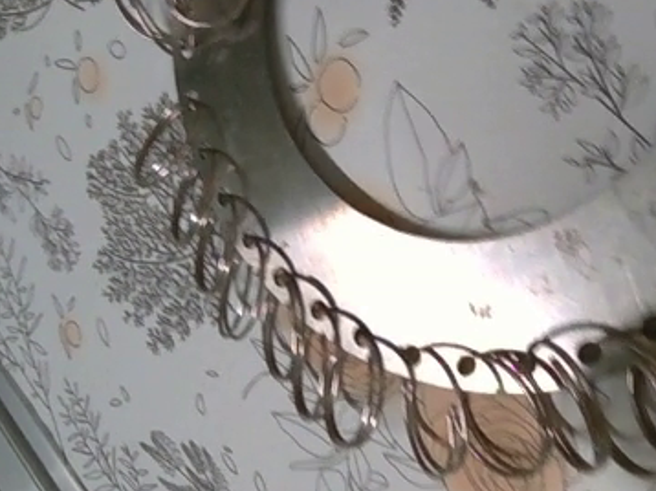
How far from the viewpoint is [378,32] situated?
0.137 m

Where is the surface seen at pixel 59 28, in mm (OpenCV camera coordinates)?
(-71, -58, 198)

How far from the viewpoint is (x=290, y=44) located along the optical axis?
15.0 cm

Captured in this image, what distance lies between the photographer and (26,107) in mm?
211

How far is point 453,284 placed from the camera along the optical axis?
13.1cm

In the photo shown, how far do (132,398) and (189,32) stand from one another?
9.6 centimetres

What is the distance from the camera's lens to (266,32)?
154 millimetres

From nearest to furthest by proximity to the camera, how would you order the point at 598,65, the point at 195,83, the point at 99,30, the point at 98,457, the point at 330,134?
the point at 598,65 → the point at 330,134 → the point at 195,83 → the point at 99,30 → the point at 98,457

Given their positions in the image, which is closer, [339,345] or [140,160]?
[339,345]

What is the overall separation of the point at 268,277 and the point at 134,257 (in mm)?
46

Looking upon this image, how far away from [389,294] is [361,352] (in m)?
0.015

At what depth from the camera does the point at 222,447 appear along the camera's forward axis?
0.576 feet

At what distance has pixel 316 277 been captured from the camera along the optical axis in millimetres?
152

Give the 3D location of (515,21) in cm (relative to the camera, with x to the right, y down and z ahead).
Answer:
(3.2, -3.8, 12.0)

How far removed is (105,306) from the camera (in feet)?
0.653

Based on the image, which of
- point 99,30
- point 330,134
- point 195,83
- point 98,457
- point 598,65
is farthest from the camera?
point 98,457

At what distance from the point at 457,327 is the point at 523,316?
0.044 ft

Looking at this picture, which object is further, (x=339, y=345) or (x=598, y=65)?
(x=339, y=345)

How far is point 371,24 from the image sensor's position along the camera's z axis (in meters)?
0.138

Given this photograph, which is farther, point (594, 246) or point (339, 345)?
point (339, 345)

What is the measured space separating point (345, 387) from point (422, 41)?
0.233 ft

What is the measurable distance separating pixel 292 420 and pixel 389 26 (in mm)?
86

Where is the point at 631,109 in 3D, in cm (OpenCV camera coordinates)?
(4.8, -2.1, 11.0)
